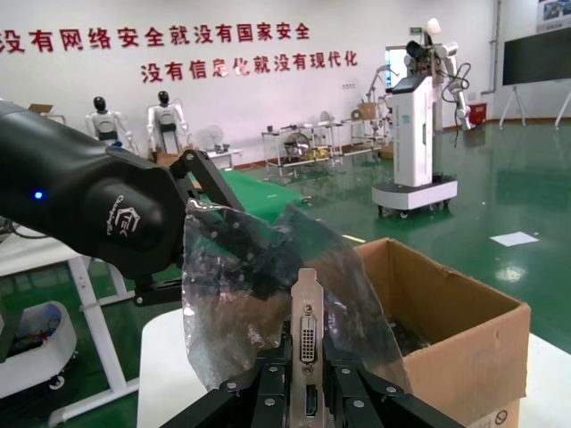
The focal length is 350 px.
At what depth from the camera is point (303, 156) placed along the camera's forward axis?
5698mm

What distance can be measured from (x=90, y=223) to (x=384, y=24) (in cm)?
689.2

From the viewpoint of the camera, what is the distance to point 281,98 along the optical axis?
5.720m

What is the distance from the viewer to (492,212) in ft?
9.839

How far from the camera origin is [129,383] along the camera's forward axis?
1.491 meters

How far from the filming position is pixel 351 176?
4979 millimetres

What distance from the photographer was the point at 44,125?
0.723ft

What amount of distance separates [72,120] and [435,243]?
16.364 feet

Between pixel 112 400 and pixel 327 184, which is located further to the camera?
pixel 327 184

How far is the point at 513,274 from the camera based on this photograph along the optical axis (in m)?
2.009

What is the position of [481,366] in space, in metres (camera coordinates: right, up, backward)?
(0.189, -0.146, -0.337)

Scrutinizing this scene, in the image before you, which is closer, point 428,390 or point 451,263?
point 428,390

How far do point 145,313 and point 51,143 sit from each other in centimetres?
212.5

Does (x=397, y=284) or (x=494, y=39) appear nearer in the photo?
(x=397, y=284)

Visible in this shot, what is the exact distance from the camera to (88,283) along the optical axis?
1301mm

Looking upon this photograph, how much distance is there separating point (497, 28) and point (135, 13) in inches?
256.13

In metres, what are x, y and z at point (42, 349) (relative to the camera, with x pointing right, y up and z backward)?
(-0.997, -0.540, -1.406)

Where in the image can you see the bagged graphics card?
[306, 335]
